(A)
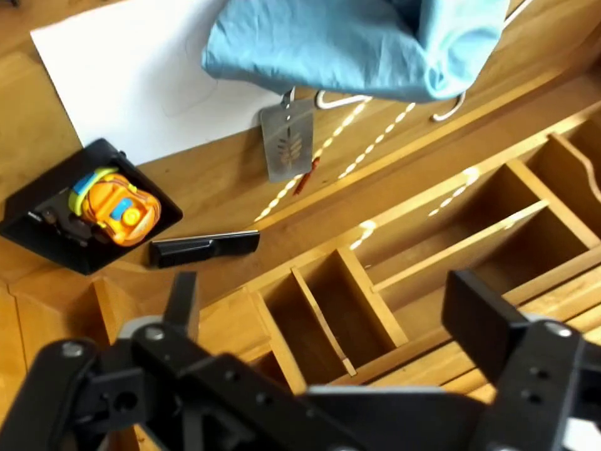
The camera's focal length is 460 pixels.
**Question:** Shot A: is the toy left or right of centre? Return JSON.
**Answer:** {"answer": "left"}

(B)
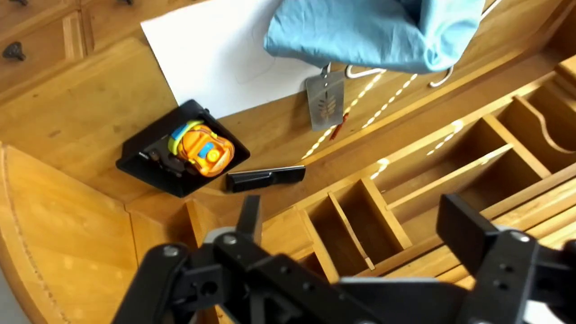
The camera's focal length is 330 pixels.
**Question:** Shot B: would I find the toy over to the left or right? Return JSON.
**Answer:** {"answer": "left"}

